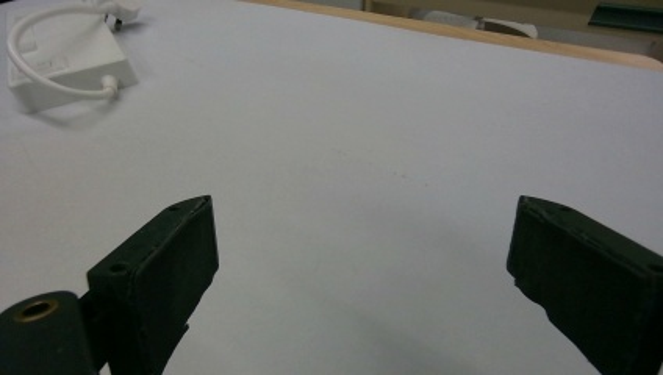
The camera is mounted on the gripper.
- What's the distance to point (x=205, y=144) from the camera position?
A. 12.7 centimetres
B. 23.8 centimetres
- B
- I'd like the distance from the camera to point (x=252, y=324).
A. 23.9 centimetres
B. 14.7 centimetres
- B
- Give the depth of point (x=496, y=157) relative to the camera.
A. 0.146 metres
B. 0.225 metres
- B
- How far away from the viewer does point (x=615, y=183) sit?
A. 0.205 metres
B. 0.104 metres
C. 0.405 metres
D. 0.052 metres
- A
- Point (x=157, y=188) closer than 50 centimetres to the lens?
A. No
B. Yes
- B
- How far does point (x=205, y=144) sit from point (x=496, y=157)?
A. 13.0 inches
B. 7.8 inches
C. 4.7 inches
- B
